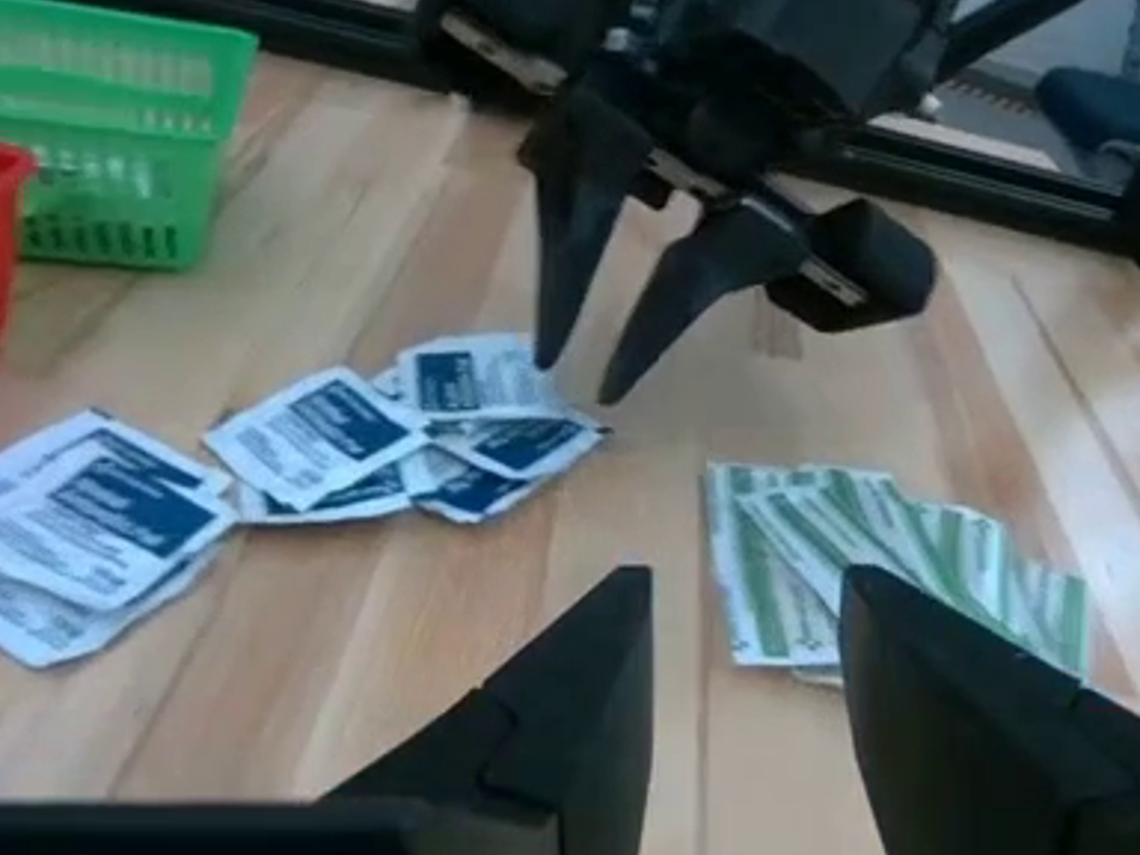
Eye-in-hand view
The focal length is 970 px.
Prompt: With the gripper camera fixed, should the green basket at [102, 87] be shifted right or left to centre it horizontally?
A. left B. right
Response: B

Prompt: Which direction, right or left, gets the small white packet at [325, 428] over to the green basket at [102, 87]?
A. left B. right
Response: A

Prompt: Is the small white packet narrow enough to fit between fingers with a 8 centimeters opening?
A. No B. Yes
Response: B

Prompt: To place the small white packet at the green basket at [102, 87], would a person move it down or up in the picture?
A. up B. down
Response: A

